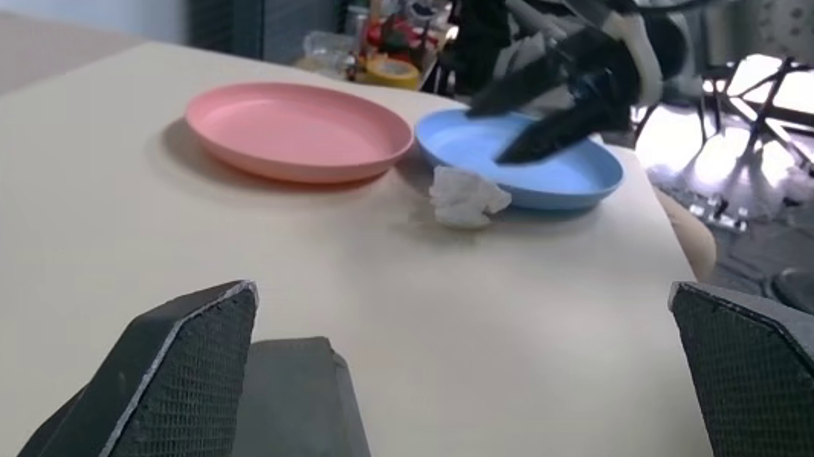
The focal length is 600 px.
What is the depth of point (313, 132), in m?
0.55
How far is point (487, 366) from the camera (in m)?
0.32
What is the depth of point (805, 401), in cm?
6.8
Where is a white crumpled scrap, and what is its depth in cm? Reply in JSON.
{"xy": [466, 197], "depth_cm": 44.8}
